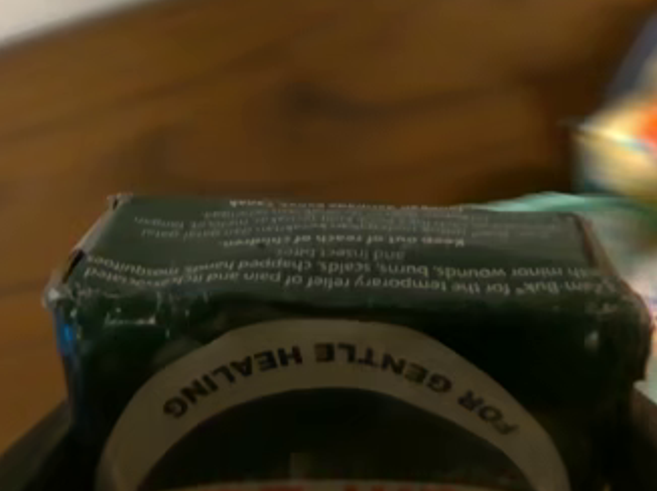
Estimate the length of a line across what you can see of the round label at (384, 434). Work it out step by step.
Actual size ≈ 4.4 cm
Opposite edges: (113, 434), (547, 434)
Size in the image = 547 − 113 = 434 px
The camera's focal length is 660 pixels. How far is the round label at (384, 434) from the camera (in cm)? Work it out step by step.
Depth = focal length × actual size / size in the image = 660 × 4.4 / 434 = 6.7 cm
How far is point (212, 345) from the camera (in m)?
0.064
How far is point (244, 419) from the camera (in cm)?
6.5
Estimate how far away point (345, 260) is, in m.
0.070
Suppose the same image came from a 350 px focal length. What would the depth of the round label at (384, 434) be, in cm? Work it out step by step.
Depth = focal length × actual size / size in the image = 350 × 4.4 / 434 = 3.5 cm
